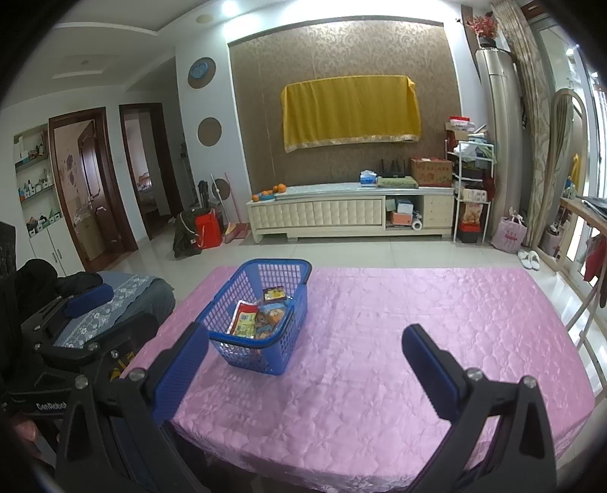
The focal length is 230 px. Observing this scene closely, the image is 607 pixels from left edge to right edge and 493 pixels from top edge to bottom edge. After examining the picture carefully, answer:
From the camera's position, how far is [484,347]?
33.7cm

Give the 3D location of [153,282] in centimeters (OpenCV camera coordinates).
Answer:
(-60.1, 9.5, 77.9)

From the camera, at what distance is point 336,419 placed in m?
0.29

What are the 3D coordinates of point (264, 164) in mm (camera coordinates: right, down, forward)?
(-369, -854, 1962)

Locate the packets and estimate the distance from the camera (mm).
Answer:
(258,319), 444 mm

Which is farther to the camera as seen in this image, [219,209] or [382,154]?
[219,209]

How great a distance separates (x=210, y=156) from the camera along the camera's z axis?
1946 millimetres

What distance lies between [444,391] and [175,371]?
10.3 cm

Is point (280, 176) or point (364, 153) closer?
point (364, 153)

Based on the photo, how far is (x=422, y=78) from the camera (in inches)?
49.93

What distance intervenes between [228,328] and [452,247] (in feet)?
5.35

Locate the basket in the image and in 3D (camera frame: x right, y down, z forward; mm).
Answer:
(228, 303), at (-158, 93, 452)

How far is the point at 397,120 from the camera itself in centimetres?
147.1

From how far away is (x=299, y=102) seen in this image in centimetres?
155.9

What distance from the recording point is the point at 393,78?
1298 millimetres

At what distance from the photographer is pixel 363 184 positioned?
5.345 feet

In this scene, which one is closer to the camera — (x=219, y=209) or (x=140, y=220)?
(x=219, y=209)

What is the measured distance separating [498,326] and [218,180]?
7.511 ft

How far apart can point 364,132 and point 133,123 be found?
3.78 m
